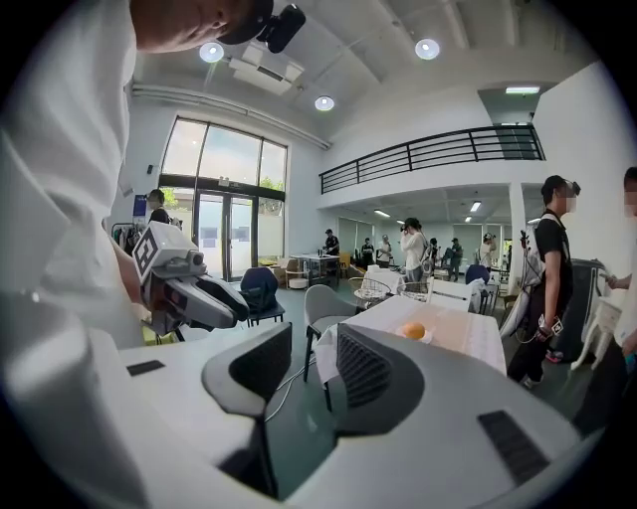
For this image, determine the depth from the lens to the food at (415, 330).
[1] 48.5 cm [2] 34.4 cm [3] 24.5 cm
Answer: [1]
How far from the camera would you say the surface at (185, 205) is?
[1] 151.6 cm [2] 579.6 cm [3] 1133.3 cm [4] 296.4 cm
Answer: [4]
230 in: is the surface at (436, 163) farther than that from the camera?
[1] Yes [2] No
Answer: [2]
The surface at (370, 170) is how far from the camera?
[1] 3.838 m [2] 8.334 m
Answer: [1]
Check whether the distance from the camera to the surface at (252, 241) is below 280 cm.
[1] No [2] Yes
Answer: [1]
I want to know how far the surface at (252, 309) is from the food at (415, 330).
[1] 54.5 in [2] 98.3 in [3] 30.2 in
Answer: [1]
